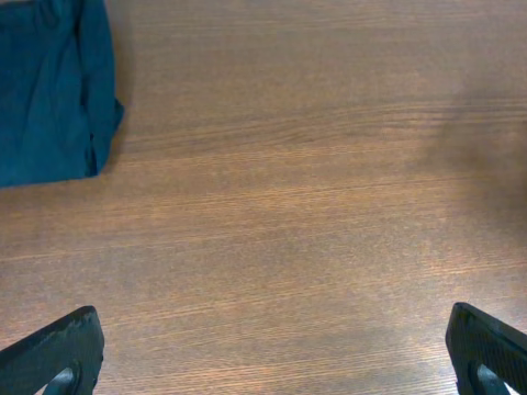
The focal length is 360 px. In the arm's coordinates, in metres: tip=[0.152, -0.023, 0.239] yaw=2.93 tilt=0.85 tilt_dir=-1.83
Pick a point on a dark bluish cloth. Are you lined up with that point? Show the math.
Dark bluish cloth: pixel (24, 110)
Spot straight below the gripper: (260, 339)
Offset right in the picture: about -0.246 m
Offset up in the picture: about 0.213 m
Picture right, in the arm's axes = (cos(yaw), sin(yaw)) = (cos(2.93), sin(2.93)) = (-0.978, 0.210)
Picture up, in the arm's axes = (-sin(yaw), cos(yaw)) = (-0.210, -0.978)
Move = offset right * picture right + offset up * picture up = -0.246 * (-0.978, 0.210) + 0.213 * (-0.210, -0.978) = (0.196, -0.260) m
Goal = tip + move = (0.152, -0.023) + (0.196, -0.260) = (0.348, -0.283) m
Distance to move = sqrt(0.196^2 + (-0.260)^2) = 0.326 m
Lined up (within 0.02 m)? 0.326 >= 0.02, so no
